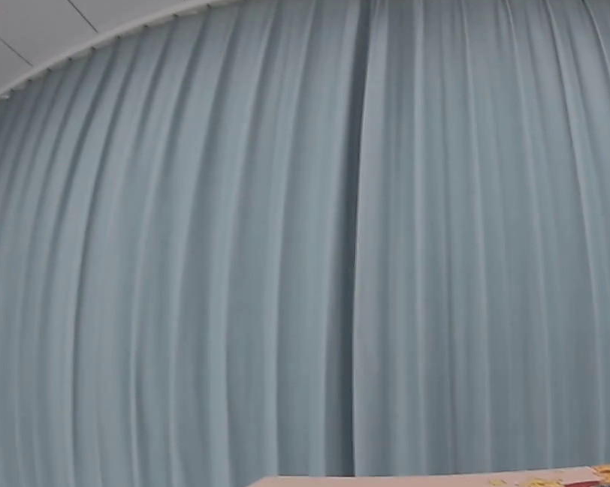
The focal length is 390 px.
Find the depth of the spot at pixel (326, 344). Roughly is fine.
1249 mm.
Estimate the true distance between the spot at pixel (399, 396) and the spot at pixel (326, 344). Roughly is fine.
290 mm.
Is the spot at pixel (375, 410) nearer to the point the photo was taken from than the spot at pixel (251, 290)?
Yes.
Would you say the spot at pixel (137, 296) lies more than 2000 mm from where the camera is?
No.
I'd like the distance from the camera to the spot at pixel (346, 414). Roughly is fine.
1188 mm.
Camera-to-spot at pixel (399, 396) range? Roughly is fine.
1169 mm.
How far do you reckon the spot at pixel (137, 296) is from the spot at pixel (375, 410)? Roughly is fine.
1036 mm.
